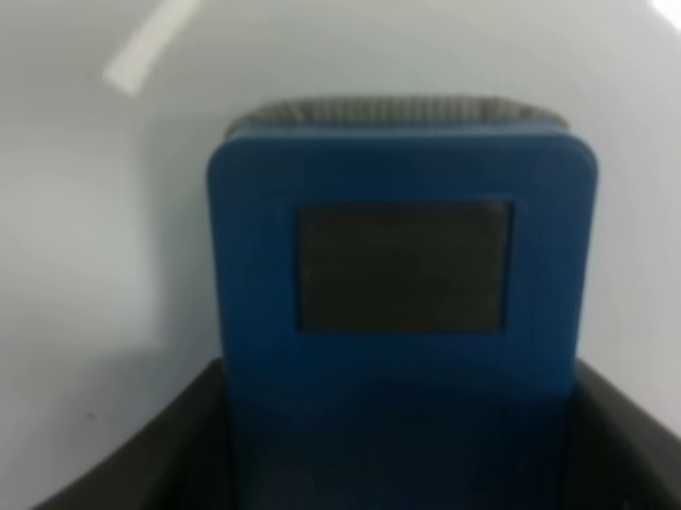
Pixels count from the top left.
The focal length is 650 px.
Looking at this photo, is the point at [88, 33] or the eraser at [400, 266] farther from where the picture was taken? point at [88, 33]
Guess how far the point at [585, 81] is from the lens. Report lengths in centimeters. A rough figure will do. 12
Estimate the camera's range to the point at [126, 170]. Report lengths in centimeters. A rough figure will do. 12
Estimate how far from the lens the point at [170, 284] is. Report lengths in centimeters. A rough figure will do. 12
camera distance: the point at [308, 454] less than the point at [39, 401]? Yes
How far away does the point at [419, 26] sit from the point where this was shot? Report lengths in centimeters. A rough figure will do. 11
